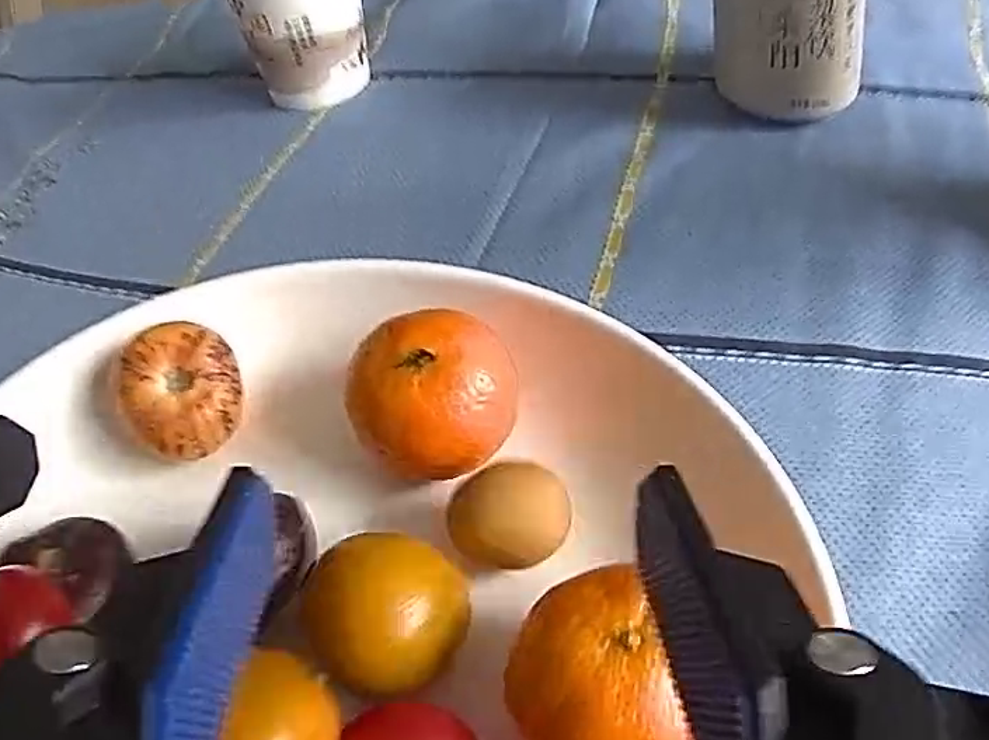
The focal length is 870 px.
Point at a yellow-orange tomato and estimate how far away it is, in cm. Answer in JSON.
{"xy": [385, 610], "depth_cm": 16.7}
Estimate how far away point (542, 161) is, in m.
0.35
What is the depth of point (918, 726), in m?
0.06
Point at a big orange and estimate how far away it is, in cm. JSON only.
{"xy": [588, 673], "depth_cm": 14.4}
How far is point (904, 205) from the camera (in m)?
0.29
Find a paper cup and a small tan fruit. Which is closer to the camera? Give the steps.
Paper cup: at (300, 21), depth: about 38.1 cm
Small tan fruit: at (511, 512), depth: about 19.3 cm
Comparison: 19.3 < 38.1
Closer to the camera: small tan fruit
